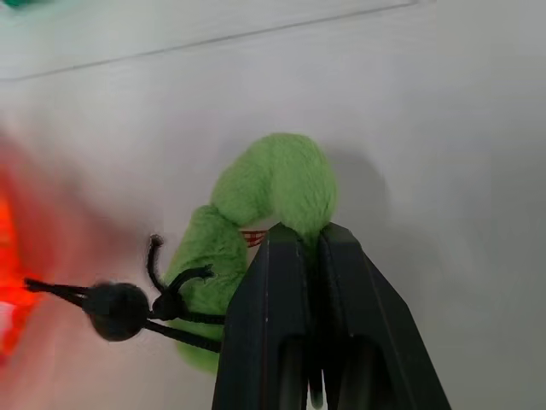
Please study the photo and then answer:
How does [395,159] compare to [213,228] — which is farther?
[395,159]

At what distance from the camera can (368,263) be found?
72 mm

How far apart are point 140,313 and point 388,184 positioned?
10.0 cm

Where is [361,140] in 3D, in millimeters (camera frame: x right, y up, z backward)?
(40, 28, -145)

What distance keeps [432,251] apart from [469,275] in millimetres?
14

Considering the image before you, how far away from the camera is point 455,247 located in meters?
0.119

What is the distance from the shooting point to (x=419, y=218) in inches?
4.94

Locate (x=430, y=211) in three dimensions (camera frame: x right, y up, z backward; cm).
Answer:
(6.0, -0.2, -12.6)

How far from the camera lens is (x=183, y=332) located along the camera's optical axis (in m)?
0.092

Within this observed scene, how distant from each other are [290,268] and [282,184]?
3.0 centimetres

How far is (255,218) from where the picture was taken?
0.341 ft

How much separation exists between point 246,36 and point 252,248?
5.78 inches

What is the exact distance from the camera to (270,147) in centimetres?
10.0

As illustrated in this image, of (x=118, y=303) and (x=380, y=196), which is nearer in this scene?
(x=118, y=303)

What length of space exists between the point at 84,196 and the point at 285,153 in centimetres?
13.3

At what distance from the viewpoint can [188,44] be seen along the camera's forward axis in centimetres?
21.0

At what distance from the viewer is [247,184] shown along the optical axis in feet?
0.329

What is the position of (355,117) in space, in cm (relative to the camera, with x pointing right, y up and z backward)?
(3.9, 3.9, -15.1)

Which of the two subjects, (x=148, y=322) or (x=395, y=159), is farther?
(x=395, y=159)

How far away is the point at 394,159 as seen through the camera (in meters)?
0.137

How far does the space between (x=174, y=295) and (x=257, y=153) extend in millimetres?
47
